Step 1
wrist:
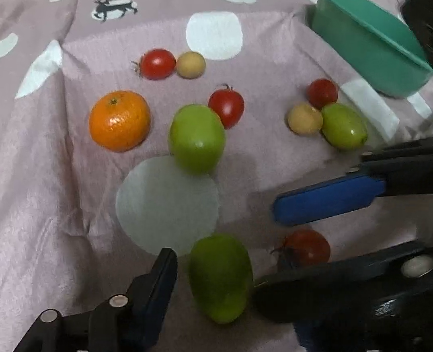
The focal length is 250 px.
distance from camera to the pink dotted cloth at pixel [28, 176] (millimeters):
123
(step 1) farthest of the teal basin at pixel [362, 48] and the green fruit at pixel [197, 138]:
teal basin
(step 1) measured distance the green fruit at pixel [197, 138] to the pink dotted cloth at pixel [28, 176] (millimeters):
111
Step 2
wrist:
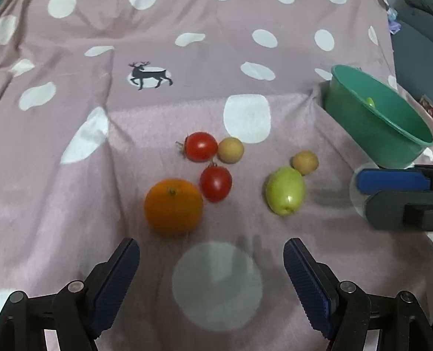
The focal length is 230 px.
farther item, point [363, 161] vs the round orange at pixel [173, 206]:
point [363, 161]
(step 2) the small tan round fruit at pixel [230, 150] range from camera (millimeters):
219
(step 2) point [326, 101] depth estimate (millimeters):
307
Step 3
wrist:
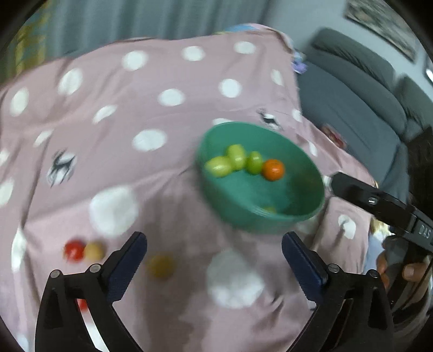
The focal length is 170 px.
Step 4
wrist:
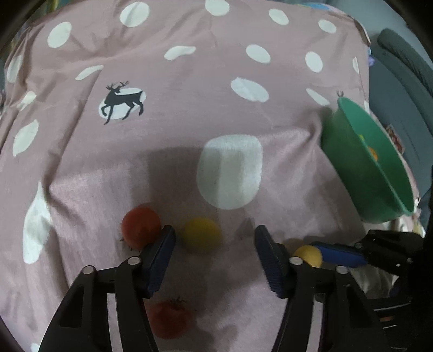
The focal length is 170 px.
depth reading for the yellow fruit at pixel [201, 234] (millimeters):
108
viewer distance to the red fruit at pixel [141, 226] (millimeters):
96
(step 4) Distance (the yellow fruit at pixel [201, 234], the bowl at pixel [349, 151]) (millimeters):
173
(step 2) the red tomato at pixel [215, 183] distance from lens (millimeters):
187
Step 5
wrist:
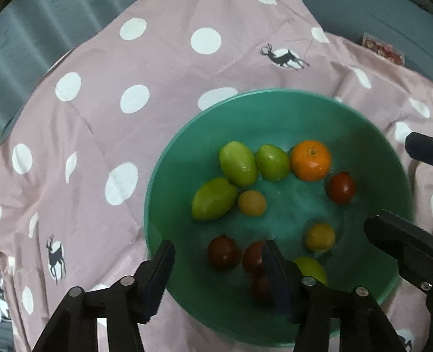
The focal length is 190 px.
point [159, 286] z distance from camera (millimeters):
76
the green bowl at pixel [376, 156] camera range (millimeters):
123
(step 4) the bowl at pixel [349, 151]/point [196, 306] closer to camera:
point [196, 306]
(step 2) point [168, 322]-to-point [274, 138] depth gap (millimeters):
145
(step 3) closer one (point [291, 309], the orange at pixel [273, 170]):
point [291, 309]
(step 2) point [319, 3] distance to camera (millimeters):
500
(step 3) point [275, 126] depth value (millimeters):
510
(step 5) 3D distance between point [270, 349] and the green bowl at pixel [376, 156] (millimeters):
187
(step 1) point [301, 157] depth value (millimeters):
186
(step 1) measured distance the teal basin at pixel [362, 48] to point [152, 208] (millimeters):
261
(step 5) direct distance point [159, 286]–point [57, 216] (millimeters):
350
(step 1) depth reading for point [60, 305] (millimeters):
91
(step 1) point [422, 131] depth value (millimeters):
215
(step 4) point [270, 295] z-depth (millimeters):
110
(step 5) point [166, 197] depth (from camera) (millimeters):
155
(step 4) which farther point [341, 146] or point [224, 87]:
point [224, 87]
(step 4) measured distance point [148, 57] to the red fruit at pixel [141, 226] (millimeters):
343
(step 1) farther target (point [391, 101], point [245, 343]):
point [391, 101]
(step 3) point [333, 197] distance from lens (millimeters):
319
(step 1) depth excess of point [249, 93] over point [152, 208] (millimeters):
63
